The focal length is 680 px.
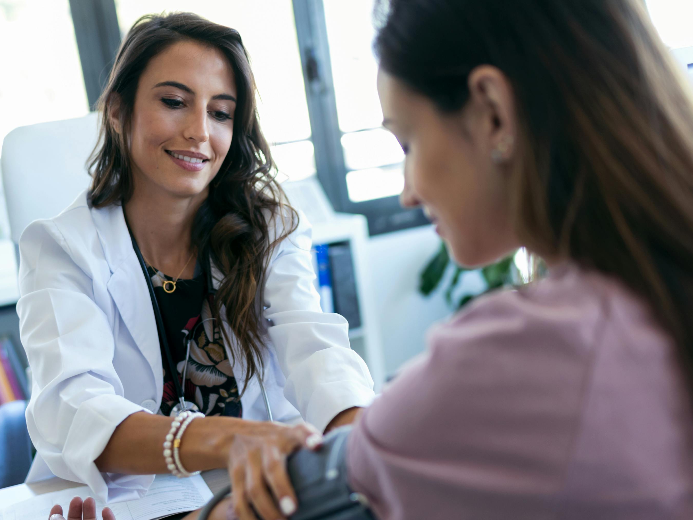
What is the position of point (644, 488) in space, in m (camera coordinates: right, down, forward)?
(0.19, 0.15, 0.46)

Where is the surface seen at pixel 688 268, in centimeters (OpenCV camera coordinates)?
(25, 1, 52)

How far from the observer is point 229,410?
137 centimetres

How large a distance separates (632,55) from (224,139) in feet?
3.26

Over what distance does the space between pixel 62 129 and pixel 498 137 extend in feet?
4.12

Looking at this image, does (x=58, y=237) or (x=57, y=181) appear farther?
(x=57, y=181)

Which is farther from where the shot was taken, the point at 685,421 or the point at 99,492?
the point at 99,492

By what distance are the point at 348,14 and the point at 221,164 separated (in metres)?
1.85

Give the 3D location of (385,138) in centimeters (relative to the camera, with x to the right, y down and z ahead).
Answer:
(18, -58, 326)

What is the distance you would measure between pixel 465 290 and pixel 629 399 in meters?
2.90

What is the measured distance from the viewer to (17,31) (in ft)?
8.44

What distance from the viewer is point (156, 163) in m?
1.37

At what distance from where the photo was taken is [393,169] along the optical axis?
3308 mm

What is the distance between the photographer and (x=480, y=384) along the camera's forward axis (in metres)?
0.48

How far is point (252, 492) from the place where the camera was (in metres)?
0.72

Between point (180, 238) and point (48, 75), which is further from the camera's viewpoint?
point (48, 75)

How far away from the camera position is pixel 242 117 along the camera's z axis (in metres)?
1.48

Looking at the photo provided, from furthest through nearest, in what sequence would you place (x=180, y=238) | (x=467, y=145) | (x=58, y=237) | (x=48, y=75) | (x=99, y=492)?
(x=48, y=75) → (x=180, y=238) → (x=58, y=237) → (x=99, y=492) → (x=467, y=145)

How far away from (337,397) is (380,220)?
2.17m

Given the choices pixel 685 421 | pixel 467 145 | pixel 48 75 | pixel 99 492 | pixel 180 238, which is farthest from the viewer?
pixel 48 75

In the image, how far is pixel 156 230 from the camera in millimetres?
1422

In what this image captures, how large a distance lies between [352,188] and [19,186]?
1906 millimetres

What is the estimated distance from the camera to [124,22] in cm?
274
